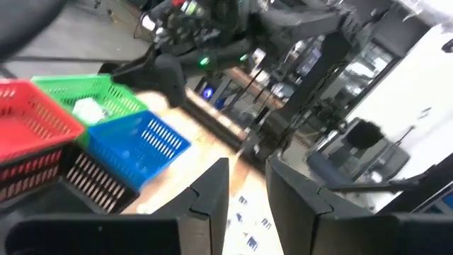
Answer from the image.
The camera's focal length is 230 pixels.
Query: How far is the green bin at (x=68, y=88) from where the fingertips are? Report lengths in centimetres. Tell me briefly.
Result: Something like 40 centimeters.
Query: What's the approach-axis offset to the blue bin at (x=137, y=145) from the fingertips? Report lengths in centimetres. Tell me briefly.
Result: Approx. 30 centimeters.
Query: Relative to the hand, does the blue bin at (x=137, y=145) fall on the left or right? Tell me briefly.
Result: Left, as far as I can tell.
